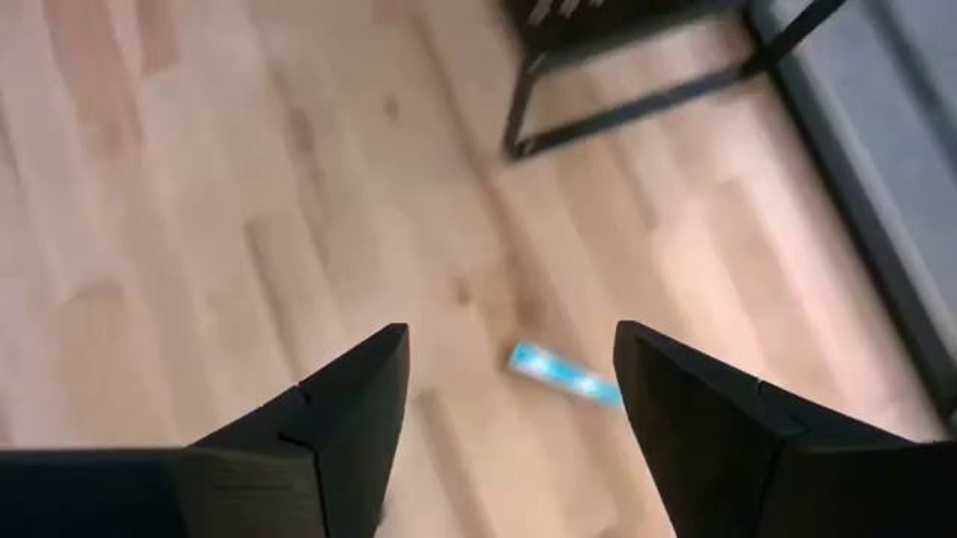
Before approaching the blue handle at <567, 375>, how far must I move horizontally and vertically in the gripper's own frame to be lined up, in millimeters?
right: 50 mm and down: 125 mm
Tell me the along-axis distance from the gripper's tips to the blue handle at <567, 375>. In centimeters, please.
18.1 cm
